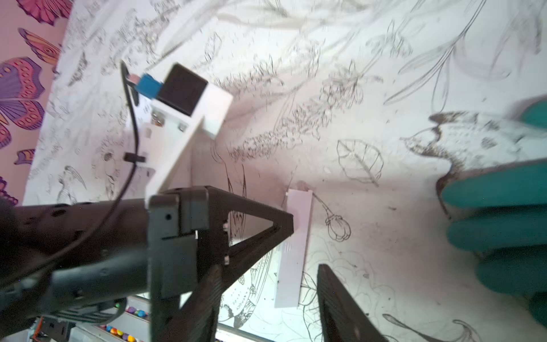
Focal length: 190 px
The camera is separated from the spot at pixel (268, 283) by 18.8 centimetres.
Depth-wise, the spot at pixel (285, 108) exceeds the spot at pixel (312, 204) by 3.0 centimetres.
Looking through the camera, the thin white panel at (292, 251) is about 18.4 centimetres away.
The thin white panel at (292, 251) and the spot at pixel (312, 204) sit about 4.6 centimetres from each other.
